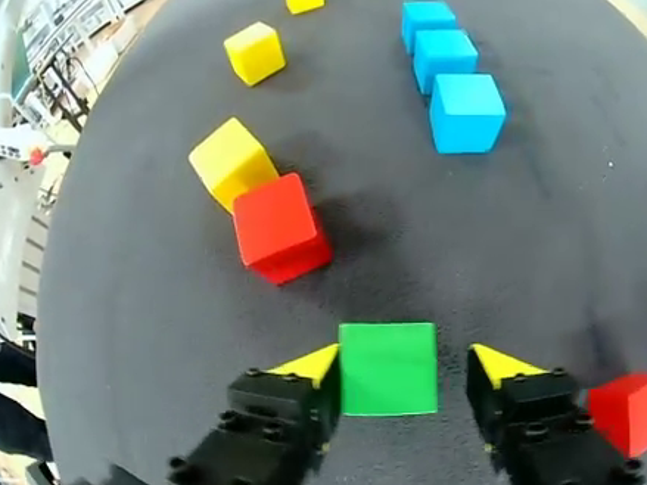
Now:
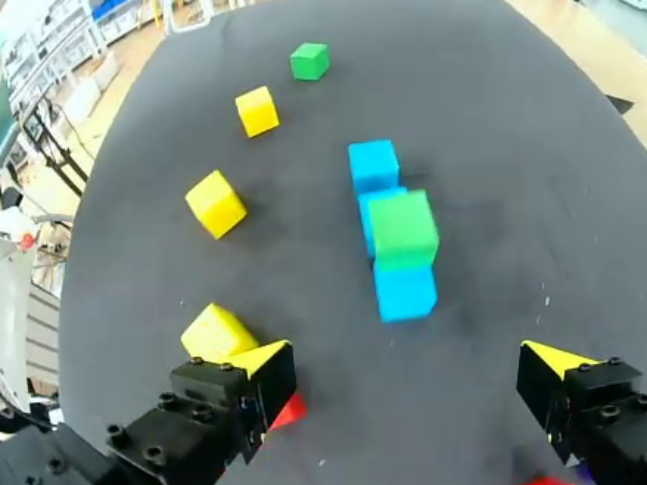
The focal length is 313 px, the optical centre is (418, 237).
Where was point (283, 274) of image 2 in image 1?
[324, 110]
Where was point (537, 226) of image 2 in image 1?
[593, 98]
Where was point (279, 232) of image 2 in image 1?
[322, 76]
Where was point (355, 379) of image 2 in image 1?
[405, 213]
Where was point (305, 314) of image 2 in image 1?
[347, 144]
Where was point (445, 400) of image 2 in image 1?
[518, 245]
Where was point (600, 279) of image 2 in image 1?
out of view
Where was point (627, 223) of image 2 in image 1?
out of view
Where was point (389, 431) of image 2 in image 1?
[447, 282]
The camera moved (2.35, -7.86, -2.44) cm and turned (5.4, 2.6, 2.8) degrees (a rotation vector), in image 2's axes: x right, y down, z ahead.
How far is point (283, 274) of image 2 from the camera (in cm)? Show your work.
In image 1: (324, 110)
Lens distortion: too large to triangulate
Depth ≈ 18.9 cm
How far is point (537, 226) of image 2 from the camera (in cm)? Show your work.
In image 1: (593, 98)
Lens distortion: too large to triangulate
Depth ≈ 21.8 cm
